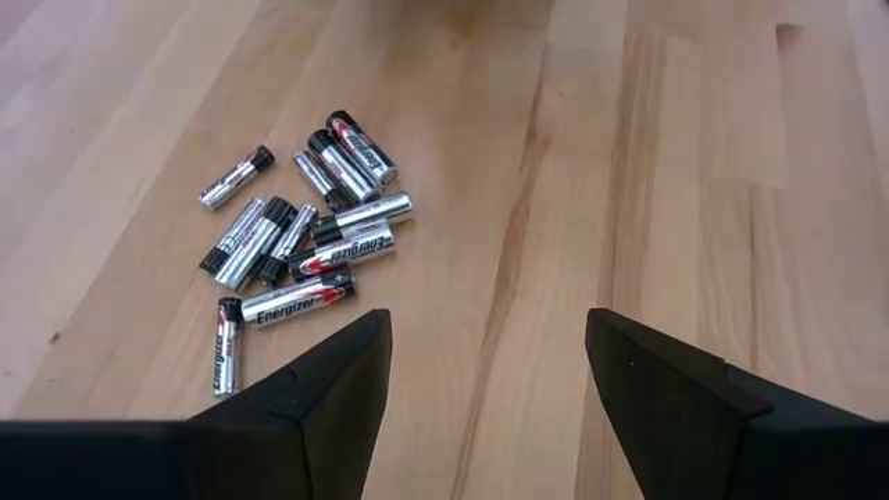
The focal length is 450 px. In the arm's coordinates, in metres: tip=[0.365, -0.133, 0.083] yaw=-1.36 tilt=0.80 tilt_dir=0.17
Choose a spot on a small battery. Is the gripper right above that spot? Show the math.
Small battery: pixel (363, 147)
Where the gripper would land: (464, 395)
Error right in the picture ≈ -0.051 m
Error up in the picture ≈ 0.120 m
Picture right, in the arm's axes = (cos(yaw), sin(yaw)) = (cos(-1.36), sin(-1.36)) = (0.209, -0.978)
Picture up, in the arm's axes = (-sin(yaw), cos(yaw)) = (0.978, 0.209)
Move = error right × picture right + error up × picture up = -0.051 × (0.209, -0.978) + 0.120 × (0.978, 0.209) = (0.107, 0.075) m
Goal = tip + move = (0.365, -0.133) + (0.107, 0.075) = (0.472, -0.058) m
Distance to move = √(0.107² + 0.075²) = 0.131 m
Lined up (within 0.02 m)? 0.131 ≥ 0.02, so no
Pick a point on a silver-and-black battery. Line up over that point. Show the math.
Silver-and-black battery: pixel (239, 270)
Where the gripper would land: (464, 395)
Error right in the picture ≈ -0.103 m
Error up in the picture ≈ 0.054 m
Picture right, in the arm's axes = (cos(yaw), sin(yaw)) = (cos(-1.36), sin(-1.36)) = (0.209, -0.978)
Picture up, in the arm's axes = (-sin(yaw), cos(yaw)) = (0.978, 0.209)
Move = error right × picture right + error up × picture up = -0.103 × (0.209, -0.978) + 0.054 × (0.978, 0.209) = (0.031, 0.112) m
Goal = tip + move = (0.365, -0.133) + (0.031, 0.112) = (0.396, -0.021) m
Distance to move = √(0.031² + 0.112²) = 0.116 m
Lined up already (within 0.02 m)? 0.116 ≥ 0.02, so no
